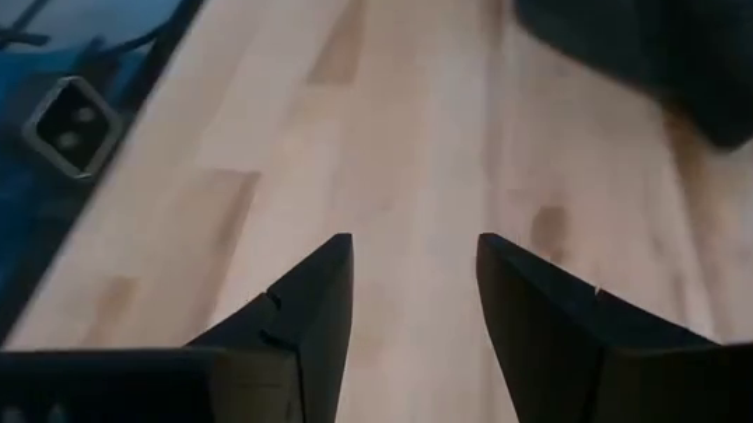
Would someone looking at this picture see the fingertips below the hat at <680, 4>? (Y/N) Y
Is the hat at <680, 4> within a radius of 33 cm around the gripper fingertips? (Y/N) Y
